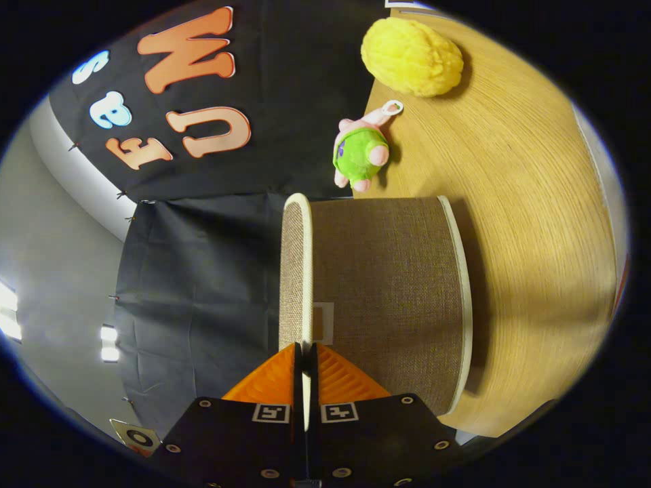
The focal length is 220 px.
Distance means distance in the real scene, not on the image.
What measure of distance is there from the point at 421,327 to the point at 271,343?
2.678 feet

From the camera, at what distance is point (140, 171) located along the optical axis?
0.813 metres

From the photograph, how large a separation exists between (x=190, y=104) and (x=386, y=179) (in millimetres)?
698

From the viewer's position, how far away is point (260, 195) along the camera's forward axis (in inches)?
42.87

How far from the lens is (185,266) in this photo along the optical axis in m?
0.924

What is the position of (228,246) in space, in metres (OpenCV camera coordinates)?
(-0.458, 0.010, 0.989)

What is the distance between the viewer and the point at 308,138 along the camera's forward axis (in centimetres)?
75.4

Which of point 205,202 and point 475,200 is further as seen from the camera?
point 205,202

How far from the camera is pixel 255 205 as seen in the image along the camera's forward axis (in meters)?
1.069

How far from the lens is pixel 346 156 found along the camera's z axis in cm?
40.7

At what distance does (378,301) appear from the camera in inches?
6.37

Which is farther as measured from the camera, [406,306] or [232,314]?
[232,314]

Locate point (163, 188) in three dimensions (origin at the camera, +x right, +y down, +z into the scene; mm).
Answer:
(-917, -386, 995)

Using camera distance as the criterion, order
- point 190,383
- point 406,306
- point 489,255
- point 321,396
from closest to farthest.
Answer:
point 321,396
point 406,306
point 489,255
point 190,383

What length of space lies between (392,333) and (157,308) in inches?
43.99

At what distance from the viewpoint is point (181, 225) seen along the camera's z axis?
102.0cm

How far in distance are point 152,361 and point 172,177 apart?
1093 mm
